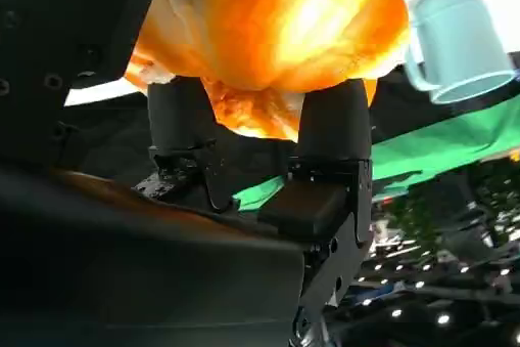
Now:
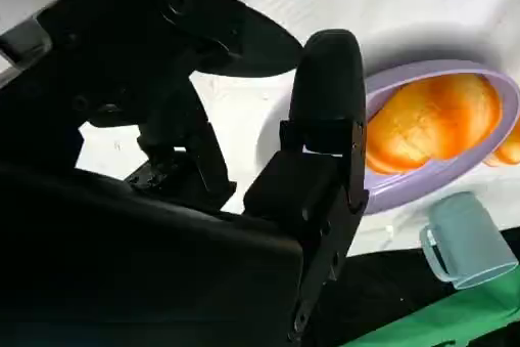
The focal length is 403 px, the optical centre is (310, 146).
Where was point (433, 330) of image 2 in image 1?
[403, 159]
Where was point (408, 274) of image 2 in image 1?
[383, 103]
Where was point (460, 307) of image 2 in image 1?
[432, 139]
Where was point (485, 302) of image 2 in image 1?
[459, 136]
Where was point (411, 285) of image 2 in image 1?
[385, 114]
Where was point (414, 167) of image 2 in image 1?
out of view
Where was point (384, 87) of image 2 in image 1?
out of view
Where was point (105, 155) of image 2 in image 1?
out of view
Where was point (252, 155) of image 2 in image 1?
out of view
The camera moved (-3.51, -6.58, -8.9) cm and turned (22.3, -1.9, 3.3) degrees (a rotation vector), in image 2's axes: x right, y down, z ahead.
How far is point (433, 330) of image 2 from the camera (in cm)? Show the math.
Same point in image 1: (403, 159)
Lens distortion: small
With the camera's turn undone = (403, 159) rotated by (-22.3, 1.9, -3.3) degrees = (432, 321)
Shift in y = 321 - 330 = -9 px, too small to triangulate
Estimated depth: about 92.6 cm
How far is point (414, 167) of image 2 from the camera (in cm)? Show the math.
Same point in image 1: out of view, so can't triangulate
Estimated depth: about 28.0 cm
